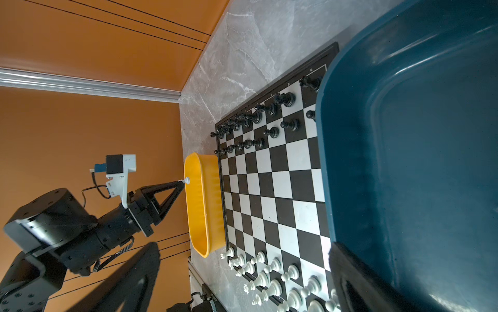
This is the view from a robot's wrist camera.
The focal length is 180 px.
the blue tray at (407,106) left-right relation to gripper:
right
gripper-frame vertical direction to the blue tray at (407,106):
up
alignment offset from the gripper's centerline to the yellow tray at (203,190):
left by 3.6in, then down by 6.9in
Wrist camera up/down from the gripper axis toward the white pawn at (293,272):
down
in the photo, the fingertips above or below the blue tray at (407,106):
below
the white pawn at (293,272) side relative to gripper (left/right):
right
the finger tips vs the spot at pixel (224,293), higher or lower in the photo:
higher
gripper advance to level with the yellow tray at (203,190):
10.6in
